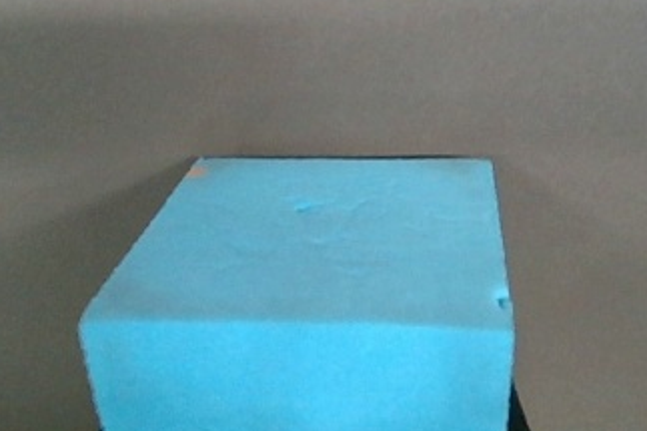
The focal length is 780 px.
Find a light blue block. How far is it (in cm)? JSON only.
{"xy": [297, 345], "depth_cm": 10.4}
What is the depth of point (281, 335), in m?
0.103
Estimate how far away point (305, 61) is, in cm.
15.9
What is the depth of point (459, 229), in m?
0.128
